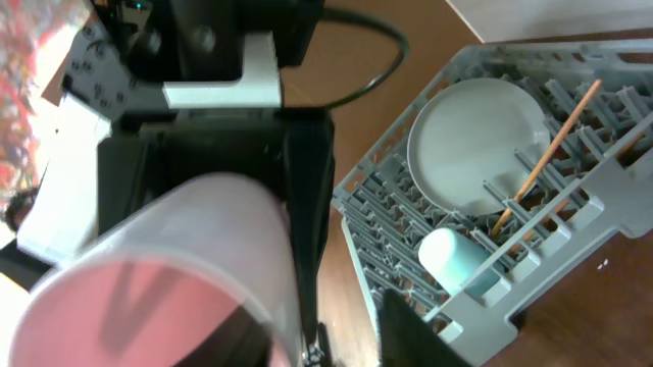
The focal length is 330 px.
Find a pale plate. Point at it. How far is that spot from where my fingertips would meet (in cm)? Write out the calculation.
Where the fingertips would meet: at (322, 304), depth ≈ 9.5 cm
Pale plate: at (480, 121), depth ≈ 45.5 cm
Ahead = object depth - fingertip depth = 45.5 - 9.5 = 36.0 cm
Right of the fingertips ≈ 21.6 cm
Down from the fingertips ≈ -11.9 cm
Straight-line distance = √(ahead² + right² + down²) = √(36.0² + 21.6² + (-11.9)²) = 43.6 cm
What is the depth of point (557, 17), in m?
0.602
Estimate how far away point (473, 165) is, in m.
0.461
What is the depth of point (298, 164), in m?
0.146
